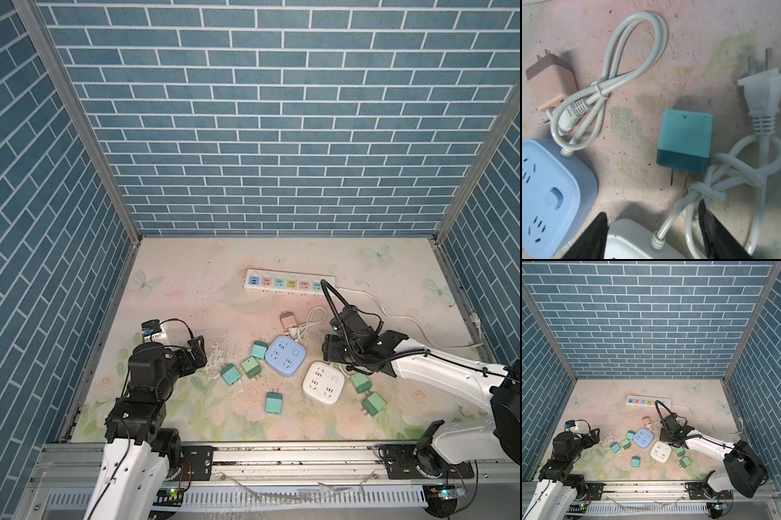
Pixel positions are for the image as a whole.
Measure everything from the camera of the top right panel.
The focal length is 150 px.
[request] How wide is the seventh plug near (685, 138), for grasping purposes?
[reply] about 4.0 cm
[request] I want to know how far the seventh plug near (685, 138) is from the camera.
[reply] about 11.6 cm
